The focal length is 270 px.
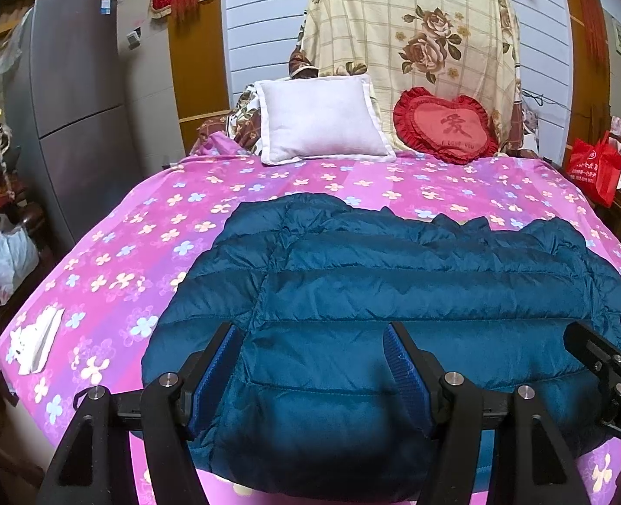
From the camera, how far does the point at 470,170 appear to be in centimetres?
79.2

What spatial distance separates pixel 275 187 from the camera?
0.606 metres

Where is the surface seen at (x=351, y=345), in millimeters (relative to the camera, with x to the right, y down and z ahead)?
(27, 62, 168)

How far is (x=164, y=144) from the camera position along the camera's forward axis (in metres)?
1.361

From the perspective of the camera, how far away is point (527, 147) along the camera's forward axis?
82.6 centimetres

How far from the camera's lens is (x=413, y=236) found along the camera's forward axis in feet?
0.840

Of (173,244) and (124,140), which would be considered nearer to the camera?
(173,244)

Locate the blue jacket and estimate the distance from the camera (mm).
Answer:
[399, 295], 185 mm

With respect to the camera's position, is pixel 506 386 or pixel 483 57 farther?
pixel 483 57

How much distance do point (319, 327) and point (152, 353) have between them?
0.128 meters

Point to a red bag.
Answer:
(594, 170)

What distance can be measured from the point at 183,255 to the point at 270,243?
0.213m

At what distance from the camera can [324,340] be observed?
176 millimetres

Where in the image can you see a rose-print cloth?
(412,35)

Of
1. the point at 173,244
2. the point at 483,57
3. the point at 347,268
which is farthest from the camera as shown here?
the point at 483,57

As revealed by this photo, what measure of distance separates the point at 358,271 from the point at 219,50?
1.335 m

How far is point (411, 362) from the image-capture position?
0.085 m

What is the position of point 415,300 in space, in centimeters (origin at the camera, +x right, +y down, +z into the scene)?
(7.7, 3.5, 18.1)

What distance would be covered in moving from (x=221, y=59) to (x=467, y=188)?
1.210 meters

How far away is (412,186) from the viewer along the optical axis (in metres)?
0.581
